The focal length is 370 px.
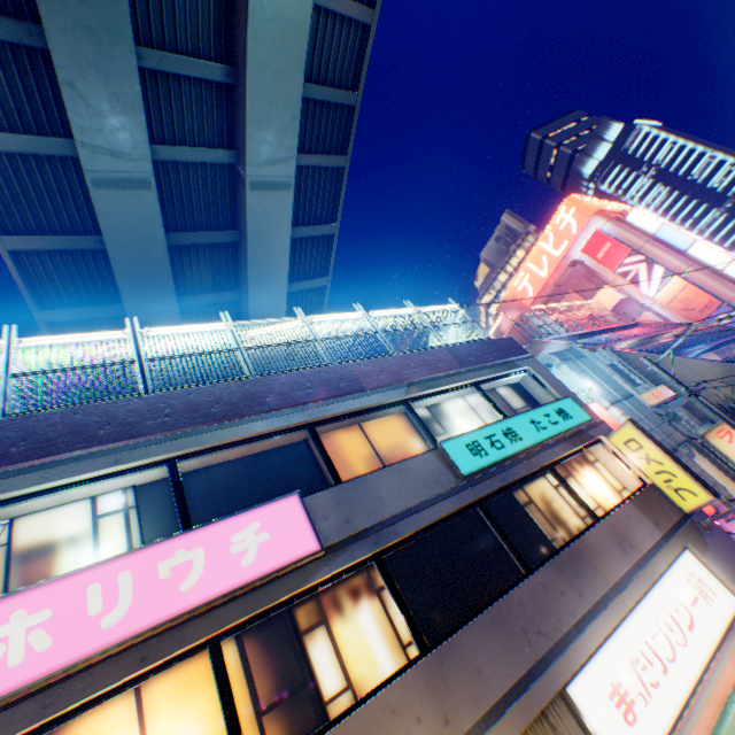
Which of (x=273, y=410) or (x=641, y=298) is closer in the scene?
(x=273, y=410)

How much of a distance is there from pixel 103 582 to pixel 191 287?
1663cm

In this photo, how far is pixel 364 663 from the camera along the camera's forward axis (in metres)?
5.74

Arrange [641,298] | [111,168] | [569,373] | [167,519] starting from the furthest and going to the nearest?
[641,298], [569,373], [111,168], [167,519]

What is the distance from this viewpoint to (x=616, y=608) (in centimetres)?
700

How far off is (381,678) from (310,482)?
3440mm

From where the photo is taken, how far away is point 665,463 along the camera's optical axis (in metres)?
9.73

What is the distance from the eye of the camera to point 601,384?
15938 mm

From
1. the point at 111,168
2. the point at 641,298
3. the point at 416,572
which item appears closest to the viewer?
the point at 416,572

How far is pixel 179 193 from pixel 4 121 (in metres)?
5.37

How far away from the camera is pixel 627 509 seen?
899 cm

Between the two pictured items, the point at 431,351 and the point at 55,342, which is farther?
the point at 431,351

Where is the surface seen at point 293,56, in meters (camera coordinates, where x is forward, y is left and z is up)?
(13.02, 2.63, 11.01)

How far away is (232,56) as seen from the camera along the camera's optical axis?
13430 millimetres

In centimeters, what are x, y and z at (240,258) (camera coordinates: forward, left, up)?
(1873, 647, 553)

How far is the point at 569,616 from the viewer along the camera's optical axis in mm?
6613

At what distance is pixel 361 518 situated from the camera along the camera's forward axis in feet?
22.2

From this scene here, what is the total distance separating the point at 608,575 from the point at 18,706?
9373 mm

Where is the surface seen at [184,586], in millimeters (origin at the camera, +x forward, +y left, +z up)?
(5125, 2554, -3051)

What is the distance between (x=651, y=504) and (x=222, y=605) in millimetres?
10191

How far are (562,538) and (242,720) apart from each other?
7.24m

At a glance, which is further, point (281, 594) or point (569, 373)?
point (569, 373)

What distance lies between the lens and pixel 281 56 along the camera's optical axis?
1287cm
